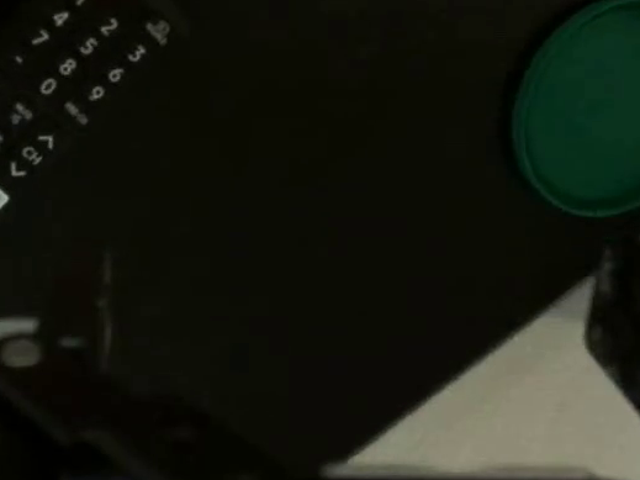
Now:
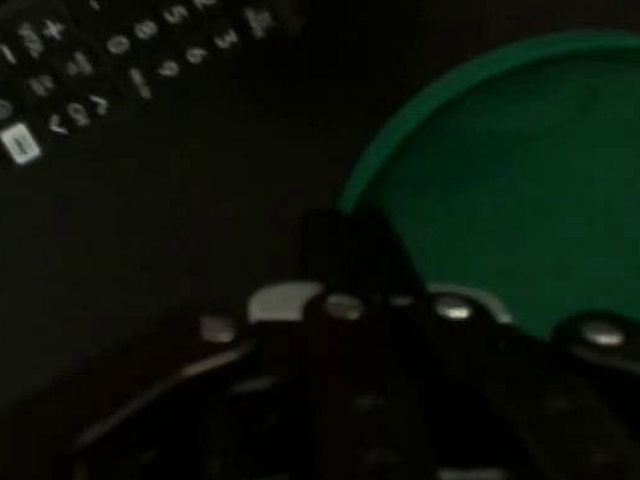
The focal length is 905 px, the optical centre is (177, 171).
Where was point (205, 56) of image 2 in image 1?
[123, 73]
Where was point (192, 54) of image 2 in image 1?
[113, 75]
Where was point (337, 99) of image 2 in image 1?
[243, 75]
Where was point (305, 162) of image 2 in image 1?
[233, 135]
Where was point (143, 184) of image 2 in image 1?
[104, 198]
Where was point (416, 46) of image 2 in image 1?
[293, 11]
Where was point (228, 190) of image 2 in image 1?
[177, 180]
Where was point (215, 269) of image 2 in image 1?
[186, 250]
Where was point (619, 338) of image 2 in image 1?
on the gripper
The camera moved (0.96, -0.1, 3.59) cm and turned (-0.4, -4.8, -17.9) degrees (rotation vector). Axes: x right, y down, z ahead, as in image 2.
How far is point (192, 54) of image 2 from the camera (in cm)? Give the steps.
Same point in image 1: (113, 75)
Lens distortion: small
With the camera's turn undone = (113, 75) rotated by (0.4, 4.8, 17.9) degrees = (221, 66)
Parallax in x = 221 - 192 = 29 px
Pixels from centre = 221 - 177 = 44 px
Depth = (focal length × move right - pixels from centre × move ahead) / parallax = (905 × 0.96 - 44 × 3.59) / 29 = (868.8 - 157.96) / 29 = 710.84 / 29 = 24.5 cm
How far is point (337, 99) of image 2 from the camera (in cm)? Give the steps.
Same point in image 1: (243, 75)
Lens distortion: small
With the camera's turn undone = (243, 75) rotated by (0.4, 4.8, 17.9) degrees = (346, 105)
Parallax in x = 346 - 337 = 9 px, too small to triangulate
Estimated depth ≈ 26.8 cm
